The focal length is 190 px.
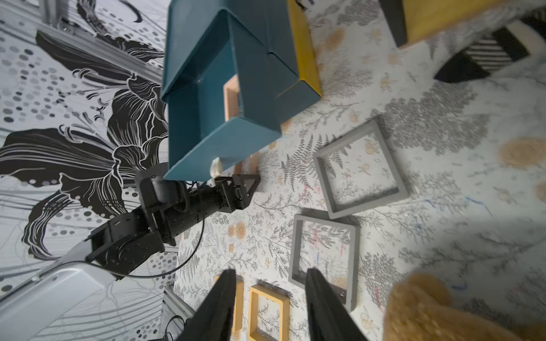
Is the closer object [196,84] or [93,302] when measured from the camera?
[196,84]

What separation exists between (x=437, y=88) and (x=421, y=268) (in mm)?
211

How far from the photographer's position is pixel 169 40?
347mm

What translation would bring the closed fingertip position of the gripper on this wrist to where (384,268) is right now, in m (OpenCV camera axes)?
(0.153, 0.072, 0.160)

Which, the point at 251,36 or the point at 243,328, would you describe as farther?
the point at 243,328

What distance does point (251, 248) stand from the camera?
1.434ft

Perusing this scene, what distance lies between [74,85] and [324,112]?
736 millimetres

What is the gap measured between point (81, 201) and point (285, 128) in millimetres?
647

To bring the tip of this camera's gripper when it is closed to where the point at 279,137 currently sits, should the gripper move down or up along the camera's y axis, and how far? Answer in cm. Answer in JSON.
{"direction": "up", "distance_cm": 8.7}

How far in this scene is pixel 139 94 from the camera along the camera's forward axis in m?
0.697

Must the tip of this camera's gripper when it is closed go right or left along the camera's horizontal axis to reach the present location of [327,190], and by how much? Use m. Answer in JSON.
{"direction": "right", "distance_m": 0.092}

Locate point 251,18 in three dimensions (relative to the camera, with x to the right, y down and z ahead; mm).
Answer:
(-24, -179, 241)

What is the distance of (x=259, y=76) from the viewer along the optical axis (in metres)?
0.221

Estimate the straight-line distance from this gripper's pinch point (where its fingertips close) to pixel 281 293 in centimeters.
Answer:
31.7

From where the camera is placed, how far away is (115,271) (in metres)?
0.274

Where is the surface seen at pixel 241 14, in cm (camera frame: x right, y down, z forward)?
(-3.3, -17.1, 22.4)

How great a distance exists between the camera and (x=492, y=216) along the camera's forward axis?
19.8 centimetres

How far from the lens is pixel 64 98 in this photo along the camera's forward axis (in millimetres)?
556

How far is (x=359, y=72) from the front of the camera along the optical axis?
321 millimetres

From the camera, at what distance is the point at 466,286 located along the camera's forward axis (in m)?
0.203

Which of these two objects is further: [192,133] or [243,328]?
[243,328]

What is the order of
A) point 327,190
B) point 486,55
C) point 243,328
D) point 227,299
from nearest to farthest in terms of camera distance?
point 227,299 → point 486,55 → point 327,190 → point 243,328

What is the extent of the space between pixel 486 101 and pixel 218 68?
0.367 metres

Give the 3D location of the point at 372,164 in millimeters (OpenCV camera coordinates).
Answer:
(153, -9, 286)

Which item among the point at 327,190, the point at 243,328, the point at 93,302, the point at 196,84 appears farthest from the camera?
the point at 93,302

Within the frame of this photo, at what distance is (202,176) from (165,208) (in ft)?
0.290

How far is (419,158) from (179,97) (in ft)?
1.263
